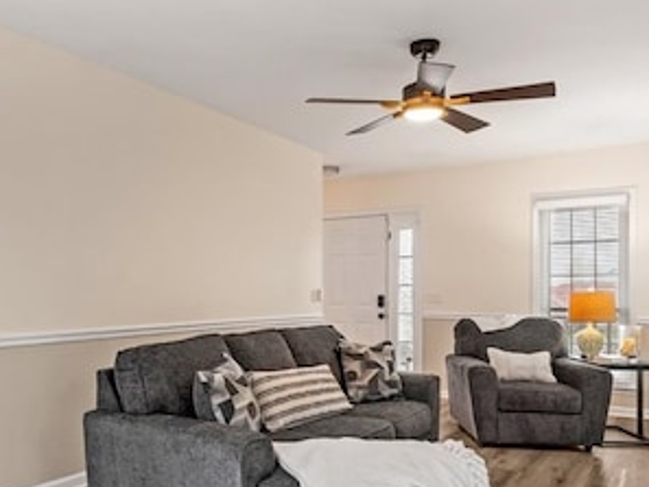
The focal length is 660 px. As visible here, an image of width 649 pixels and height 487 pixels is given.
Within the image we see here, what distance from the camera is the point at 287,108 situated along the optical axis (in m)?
5.04

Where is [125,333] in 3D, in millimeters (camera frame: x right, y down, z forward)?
(-1296, 581, 4081)

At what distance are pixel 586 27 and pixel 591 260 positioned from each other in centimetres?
340

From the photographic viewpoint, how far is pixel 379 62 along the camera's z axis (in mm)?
4124

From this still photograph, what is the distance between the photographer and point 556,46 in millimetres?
4016

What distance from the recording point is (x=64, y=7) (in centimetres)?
322

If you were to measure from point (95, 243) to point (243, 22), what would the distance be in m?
1.57

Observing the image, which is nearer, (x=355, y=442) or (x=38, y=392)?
(x=355, y=442)

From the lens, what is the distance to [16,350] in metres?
3.36

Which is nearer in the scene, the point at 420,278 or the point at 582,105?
the point at 582,105

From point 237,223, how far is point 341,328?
2841 millimetres

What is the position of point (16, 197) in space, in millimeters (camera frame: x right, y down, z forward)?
(-1689, -251, 3426)

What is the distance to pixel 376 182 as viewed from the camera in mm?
7783

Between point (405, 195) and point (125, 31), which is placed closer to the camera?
point (125, 31)

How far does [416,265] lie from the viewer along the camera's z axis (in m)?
7.42

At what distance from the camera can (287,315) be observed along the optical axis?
5865mm

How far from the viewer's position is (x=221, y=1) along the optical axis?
3.21 meters

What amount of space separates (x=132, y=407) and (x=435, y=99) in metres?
2.24

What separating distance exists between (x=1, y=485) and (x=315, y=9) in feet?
9.66

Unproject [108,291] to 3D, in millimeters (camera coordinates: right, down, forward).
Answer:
(-1381, 306, 4007)

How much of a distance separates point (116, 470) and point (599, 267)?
5.21m

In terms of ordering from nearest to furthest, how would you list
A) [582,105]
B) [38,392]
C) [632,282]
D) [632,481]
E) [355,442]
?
[355,442] < [38,392] < [632,481] < [582,105] < [632,282]

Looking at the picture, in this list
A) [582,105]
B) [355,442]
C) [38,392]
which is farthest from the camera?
[582,105]
